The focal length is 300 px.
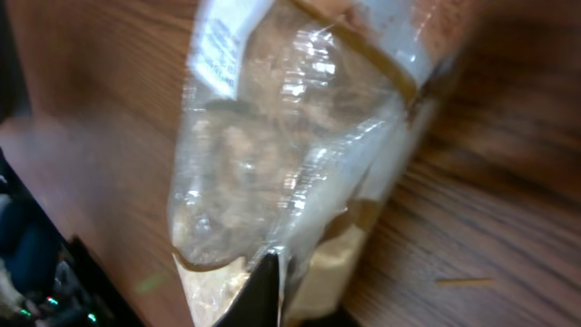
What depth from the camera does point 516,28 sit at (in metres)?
0.080

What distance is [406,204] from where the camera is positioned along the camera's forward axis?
113mm

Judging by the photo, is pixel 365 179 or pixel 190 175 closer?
pixel 365 179

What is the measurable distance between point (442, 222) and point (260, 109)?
0.089m

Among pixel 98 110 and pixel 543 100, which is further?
pixel 98 110

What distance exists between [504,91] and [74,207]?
49.6cm

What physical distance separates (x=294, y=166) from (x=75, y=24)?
0.245 metres

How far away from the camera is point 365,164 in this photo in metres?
0.113

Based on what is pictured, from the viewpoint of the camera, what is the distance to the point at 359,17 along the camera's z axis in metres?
0.102

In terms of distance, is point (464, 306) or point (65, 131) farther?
point (65, 131)

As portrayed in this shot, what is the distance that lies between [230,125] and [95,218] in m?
0.306

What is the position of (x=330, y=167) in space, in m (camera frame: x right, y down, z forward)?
(0.018, 0.002, 0.123)

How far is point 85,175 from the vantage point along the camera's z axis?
34.2 centimetres

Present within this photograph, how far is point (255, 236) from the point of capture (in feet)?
0.541

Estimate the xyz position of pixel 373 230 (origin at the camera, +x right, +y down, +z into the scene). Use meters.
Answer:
(0.036, 0.029, 0.124)

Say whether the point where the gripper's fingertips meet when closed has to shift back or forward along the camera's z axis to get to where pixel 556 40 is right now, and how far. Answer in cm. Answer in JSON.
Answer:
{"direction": "back", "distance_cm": 1.9}

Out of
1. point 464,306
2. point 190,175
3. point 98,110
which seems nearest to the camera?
point 464,306

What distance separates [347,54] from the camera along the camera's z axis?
0.348 feet

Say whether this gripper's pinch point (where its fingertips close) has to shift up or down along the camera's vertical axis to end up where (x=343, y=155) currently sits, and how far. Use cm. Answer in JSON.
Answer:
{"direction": "up", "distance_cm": 3.7}

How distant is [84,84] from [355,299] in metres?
0.289

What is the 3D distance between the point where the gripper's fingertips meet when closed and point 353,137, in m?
0.054

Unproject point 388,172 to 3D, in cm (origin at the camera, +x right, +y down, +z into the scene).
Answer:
(3.8, 0.4, 11.1)

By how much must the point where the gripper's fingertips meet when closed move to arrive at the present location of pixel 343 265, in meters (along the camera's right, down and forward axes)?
(0.026, 0.014, 0.043)

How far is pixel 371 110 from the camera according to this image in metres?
0.106

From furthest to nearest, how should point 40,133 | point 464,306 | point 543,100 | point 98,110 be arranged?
point 40,133 > point 98,110 > point 464,306 > point 543,100

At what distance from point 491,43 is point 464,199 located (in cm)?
4.9

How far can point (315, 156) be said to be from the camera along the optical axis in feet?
0.413
